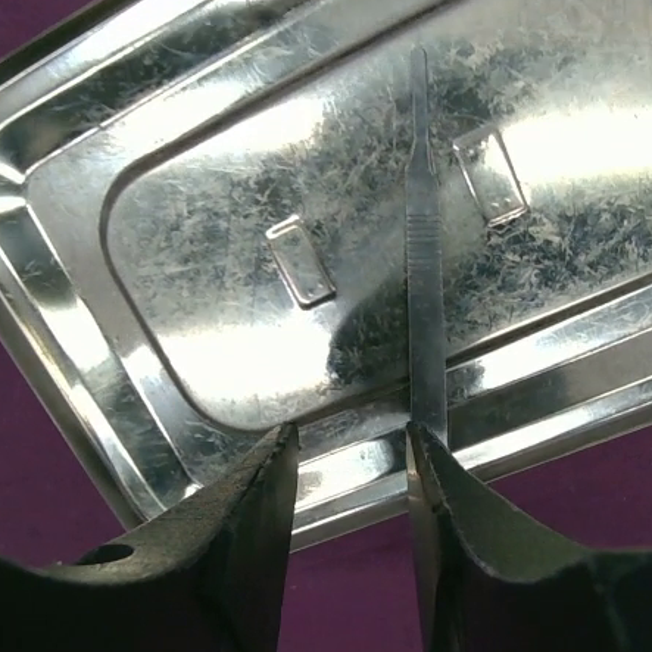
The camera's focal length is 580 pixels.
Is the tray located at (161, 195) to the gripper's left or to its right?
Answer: left
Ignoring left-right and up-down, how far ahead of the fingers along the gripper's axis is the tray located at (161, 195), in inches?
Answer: 2.6
